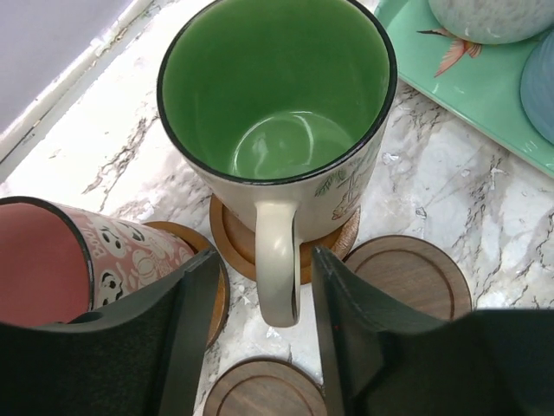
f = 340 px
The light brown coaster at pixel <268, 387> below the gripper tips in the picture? Yes.
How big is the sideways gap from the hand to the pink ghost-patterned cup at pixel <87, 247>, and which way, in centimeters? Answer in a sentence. The left-right offset of the pink ghost-patterned cup at pixel <87, 247> with respect to the end effector is 7.1 cm to the left.
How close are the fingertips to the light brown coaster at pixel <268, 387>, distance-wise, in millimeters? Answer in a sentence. The distance separating the light brown coaster at pixel <268, 387> from the fingertips is 128 mm.
